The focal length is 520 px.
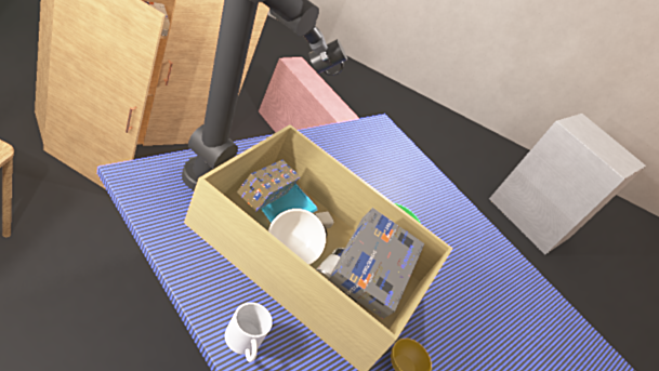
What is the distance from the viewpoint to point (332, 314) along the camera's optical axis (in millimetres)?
1242

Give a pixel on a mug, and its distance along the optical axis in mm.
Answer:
[251,325], 1248 mm

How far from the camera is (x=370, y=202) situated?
154.4 cm

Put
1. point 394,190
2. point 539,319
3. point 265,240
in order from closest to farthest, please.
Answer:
point 265,240
point 539,319
point 394,190

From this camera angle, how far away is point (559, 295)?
1.80 metres

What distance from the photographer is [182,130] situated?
274.6 centimetres

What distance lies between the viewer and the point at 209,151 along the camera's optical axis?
4.572 feet

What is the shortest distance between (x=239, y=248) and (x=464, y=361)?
685 millimetres

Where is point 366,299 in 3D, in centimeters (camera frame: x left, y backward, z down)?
(-9.0, -129.7, 28.0)

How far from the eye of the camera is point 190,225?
1375 millimetres

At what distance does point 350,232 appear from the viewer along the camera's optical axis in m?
1.61

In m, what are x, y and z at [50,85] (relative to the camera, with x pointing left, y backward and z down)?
(1.168, -2.191, -0.416)

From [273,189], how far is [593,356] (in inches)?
45.18

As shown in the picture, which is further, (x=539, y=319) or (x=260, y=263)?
(x=539, y=319)

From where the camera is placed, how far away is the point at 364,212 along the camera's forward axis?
157.2 centimetres

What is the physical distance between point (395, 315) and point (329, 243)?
275 millimetres

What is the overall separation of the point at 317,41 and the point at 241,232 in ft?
2.03

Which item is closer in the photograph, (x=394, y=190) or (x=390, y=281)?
(x=390, y=281)

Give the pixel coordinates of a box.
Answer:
[377,263]
